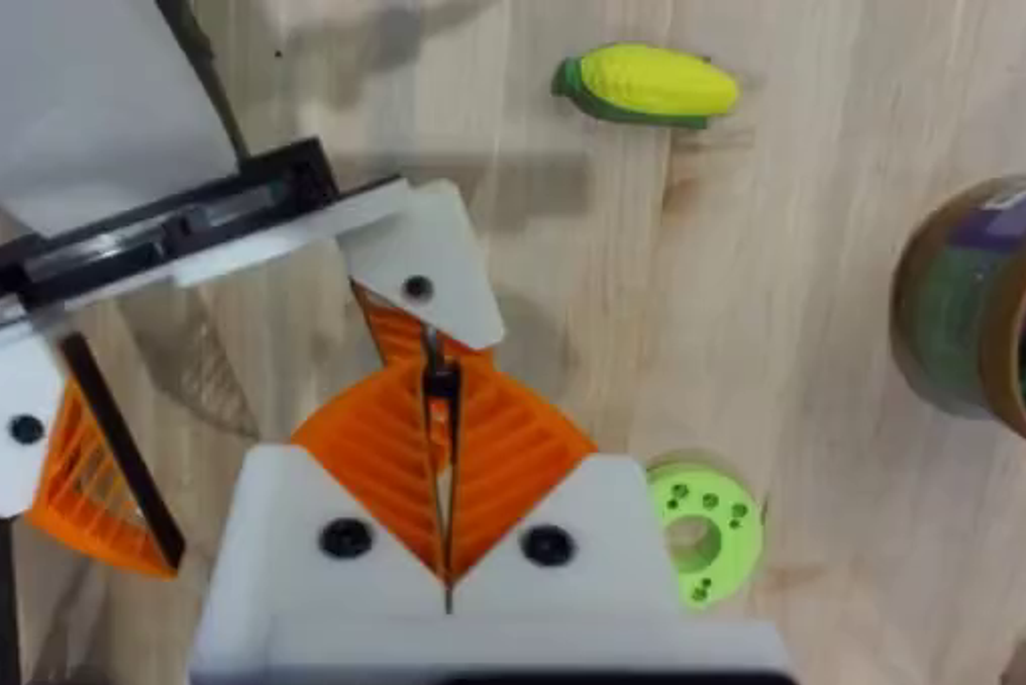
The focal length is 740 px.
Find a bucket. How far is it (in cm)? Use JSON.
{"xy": [982, 249], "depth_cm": 35.7}
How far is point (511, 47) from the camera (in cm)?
38.0
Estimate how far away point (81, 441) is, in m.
0.24
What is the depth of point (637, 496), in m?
0.15
